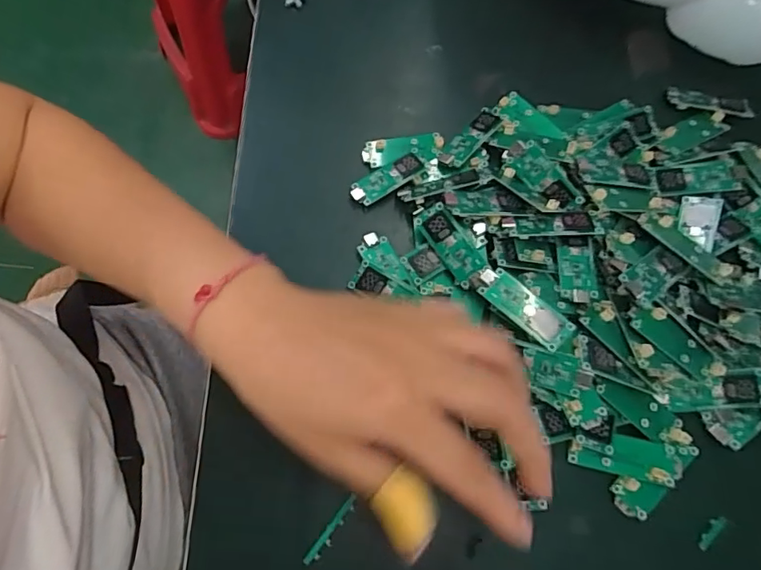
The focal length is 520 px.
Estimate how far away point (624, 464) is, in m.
0.25
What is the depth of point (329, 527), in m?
0.25
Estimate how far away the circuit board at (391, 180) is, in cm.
31.4
